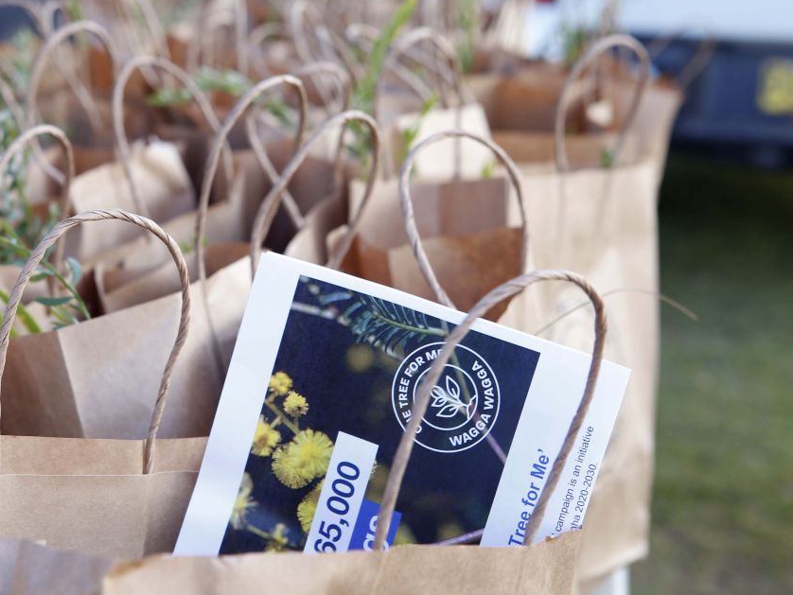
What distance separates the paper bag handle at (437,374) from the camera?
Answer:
24.9in.
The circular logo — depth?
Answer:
27.0in.
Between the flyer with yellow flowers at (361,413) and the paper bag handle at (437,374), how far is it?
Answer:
2.7in.
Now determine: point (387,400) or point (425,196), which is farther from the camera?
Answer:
Point (425,196).
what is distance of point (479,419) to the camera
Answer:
27.1in.
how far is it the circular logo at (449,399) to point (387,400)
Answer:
1.0in.
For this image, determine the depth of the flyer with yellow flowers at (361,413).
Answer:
27.3in.
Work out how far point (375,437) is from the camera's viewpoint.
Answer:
27.3in.
